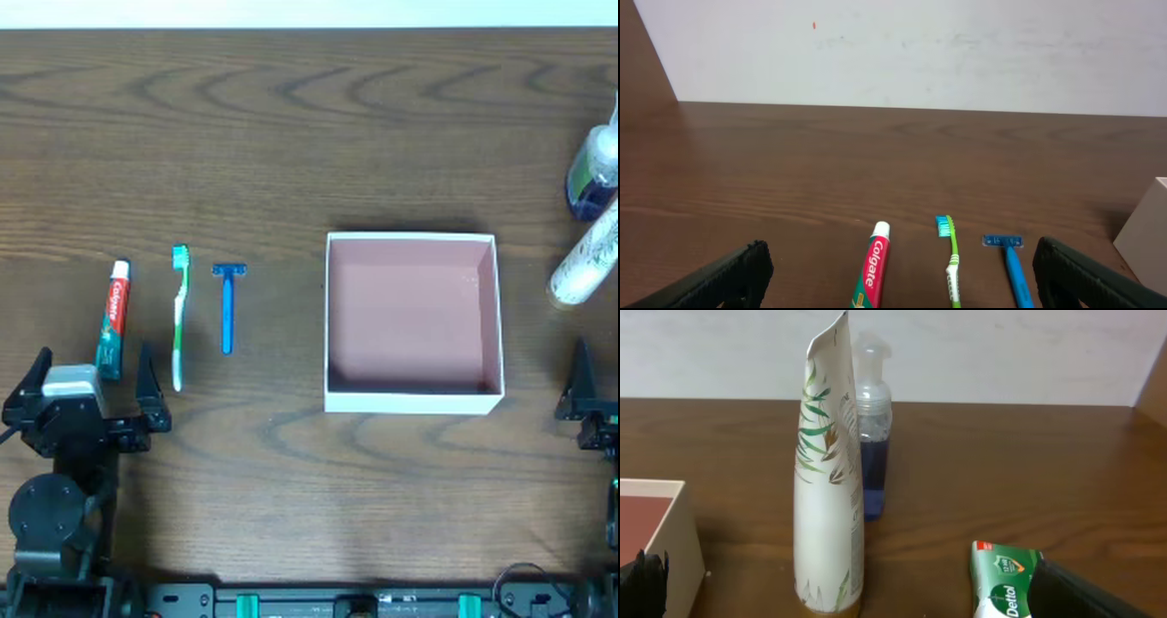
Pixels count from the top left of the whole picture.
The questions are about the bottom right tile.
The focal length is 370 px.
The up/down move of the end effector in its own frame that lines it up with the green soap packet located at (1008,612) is 133 mm down.
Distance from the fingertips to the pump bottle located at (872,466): 243 mm.
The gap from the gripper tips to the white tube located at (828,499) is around 112 mm.
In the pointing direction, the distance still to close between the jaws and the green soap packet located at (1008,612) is 112 mm.
